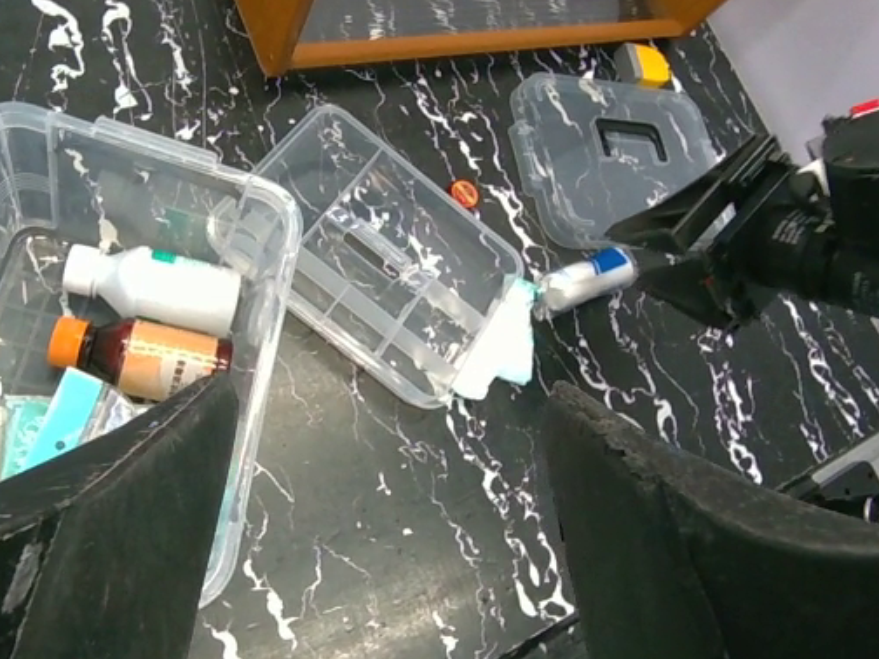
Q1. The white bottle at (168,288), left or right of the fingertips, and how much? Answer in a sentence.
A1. The horizontal offset in the image from the tool tip to the white bottle at (168,288) is 13.3cm left.

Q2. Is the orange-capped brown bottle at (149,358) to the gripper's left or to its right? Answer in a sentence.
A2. Relative to my fingers, the orange-capped brown bottle at (149,358) is on my left.

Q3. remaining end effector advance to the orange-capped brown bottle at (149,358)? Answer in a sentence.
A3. The axial distance from the jaws to the orange-capped brown bottle at (149,358) is 14.2cm.

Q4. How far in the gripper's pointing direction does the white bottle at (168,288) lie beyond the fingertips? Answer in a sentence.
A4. The forward distance from the fingertips along the gripper's axis to the white bottle at (168,288) is 18.5cm.

